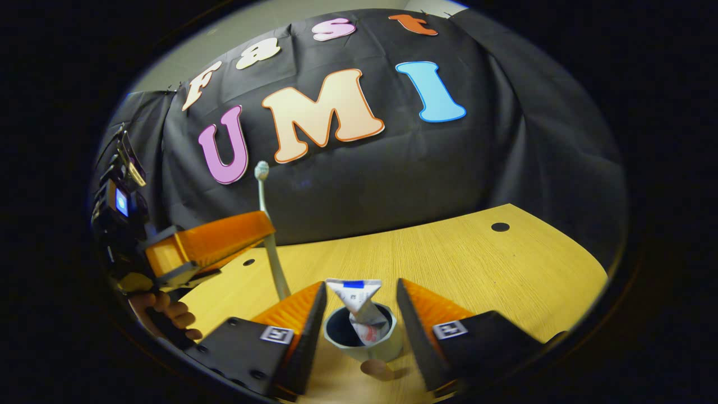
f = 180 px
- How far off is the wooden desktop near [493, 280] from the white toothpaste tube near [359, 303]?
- Approximately 24.3 cm
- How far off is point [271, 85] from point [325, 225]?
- Approximately 67.0 cm
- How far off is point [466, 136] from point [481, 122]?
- Approximately 9.8 cm
